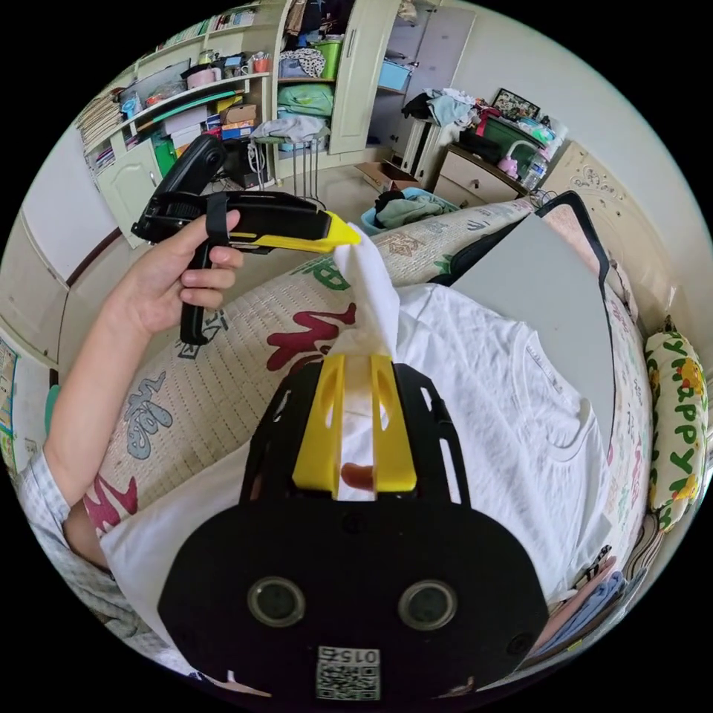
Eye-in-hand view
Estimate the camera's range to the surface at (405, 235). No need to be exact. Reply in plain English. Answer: The surface at (405, 235) appears at a camera distance of 13 in.
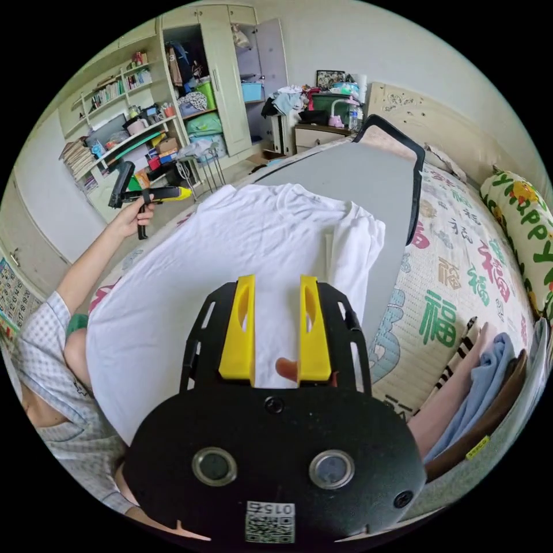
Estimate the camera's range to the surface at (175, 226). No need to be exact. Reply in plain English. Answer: The surface at (175, 226) appears at a camera distance of 16 in.
